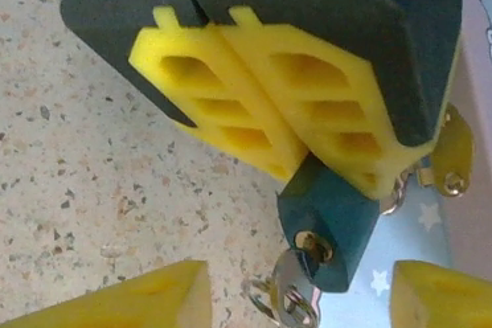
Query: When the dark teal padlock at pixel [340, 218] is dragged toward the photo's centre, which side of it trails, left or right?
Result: Right.
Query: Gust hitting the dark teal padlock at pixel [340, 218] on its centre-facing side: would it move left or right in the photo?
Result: Right.
